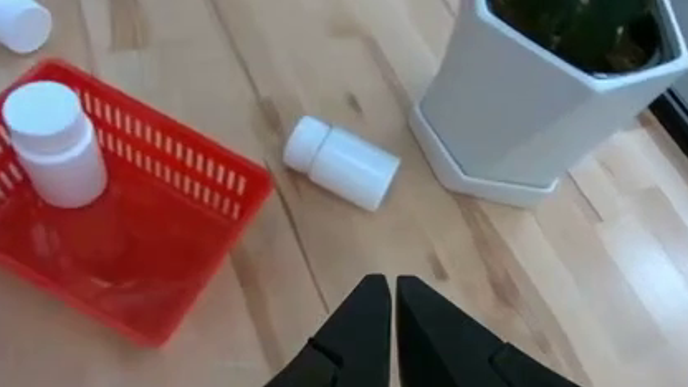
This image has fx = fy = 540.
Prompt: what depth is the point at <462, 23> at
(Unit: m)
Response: 0.311 meters

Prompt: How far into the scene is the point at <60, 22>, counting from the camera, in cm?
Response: 40.0 centimeters

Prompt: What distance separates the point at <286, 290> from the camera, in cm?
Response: 32.7 centimeters

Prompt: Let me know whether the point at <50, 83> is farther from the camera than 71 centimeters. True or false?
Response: False

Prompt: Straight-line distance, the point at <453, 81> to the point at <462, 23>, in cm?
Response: 3.9 centimeters

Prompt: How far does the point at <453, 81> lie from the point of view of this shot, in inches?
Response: 13.3 inches

